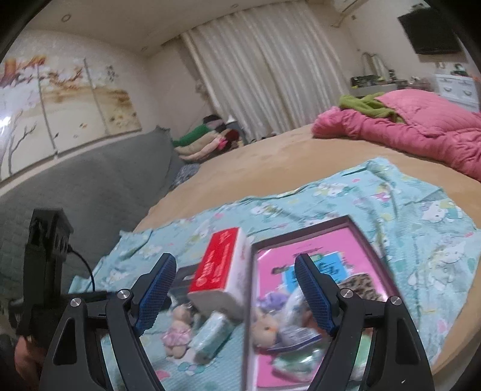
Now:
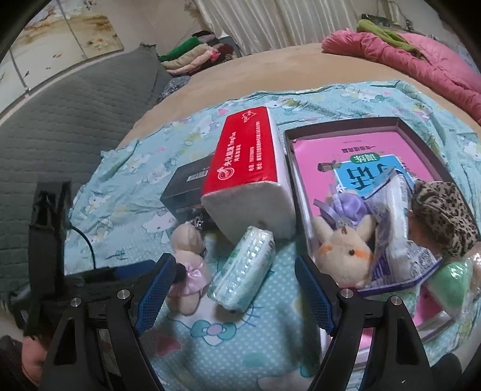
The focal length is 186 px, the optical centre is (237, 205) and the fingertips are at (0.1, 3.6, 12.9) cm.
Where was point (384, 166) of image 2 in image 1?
[324, 264]
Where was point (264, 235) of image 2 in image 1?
[220, 316]
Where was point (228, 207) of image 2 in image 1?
[202, 300]
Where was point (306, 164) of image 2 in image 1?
[264, 269]
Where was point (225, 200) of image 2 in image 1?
[199, 297]
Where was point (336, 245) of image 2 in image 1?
[258, 325]
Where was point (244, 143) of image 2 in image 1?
[216, 261]
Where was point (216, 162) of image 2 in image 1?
[198, 273]
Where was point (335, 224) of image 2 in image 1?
[266, 311]
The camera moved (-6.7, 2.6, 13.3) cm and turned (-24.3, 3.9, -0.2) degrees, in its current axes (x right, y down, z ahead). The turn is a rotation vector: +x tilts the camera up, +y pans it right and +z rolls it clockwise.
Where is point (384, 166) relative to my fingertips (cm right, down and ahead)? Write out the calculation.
Match in image 1: (324, 264)
Lens distortion: too large to triangulate
Estimated depth ≈ 19.2 cm
Right of the camera ≈ 20.4 cm
Down from the camera ≈ -5.5 cm
From the fingertips = (right, down, depth) − fingertips = (20.4, -5.5, 19.2) − (0.1, 3.6, 12.9) = (20.3, -9.1, 6.3) cm
Between the fingers? no
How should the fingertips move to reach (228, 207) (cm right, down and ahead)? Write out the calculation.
Match in image 1: (202, 300)
Lens distortion: too large to triangulate
Estimated depth ≈ 16.3 cm
Right of the camera = (x − centre x) × depth / focal length = (228 − 237) × 16.3 / 186 = -0.8 cm
Down from the camera = (y − centre y) × depth / focal length = (207 − 205) × 16.3 / 186 = 0.2 cm
From the fingertips = (right, down, depth) − fingertips = (-0.8, 0.2, 16.3) − (0.1, 3.6, 12.9) = (-0.9, -3.4, 3.4) cm
Between the fingers? no
